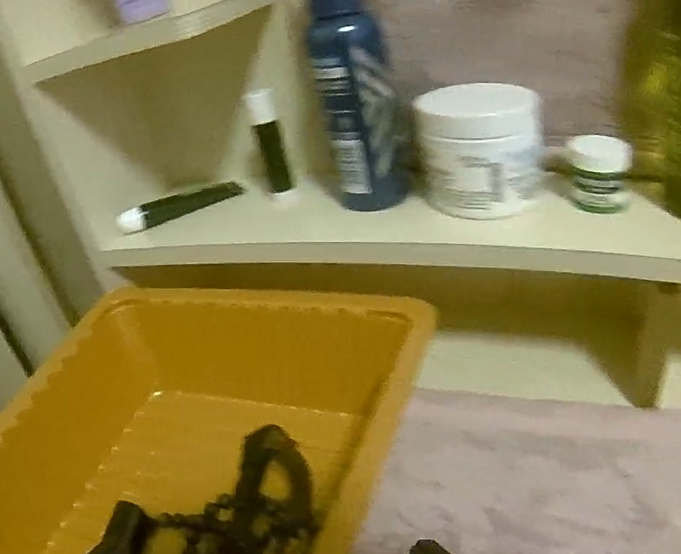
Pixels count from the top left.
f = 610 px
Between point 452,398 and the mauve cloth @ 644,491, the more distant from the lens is point 452,398.
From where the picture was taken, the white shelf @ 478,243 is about 30.2 cm away.
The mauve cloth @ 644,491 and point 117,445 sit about 30.8 cm from each other.
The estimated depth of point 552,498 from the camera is 27.8 cm.
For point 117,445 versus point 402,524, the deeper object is point 117,445.
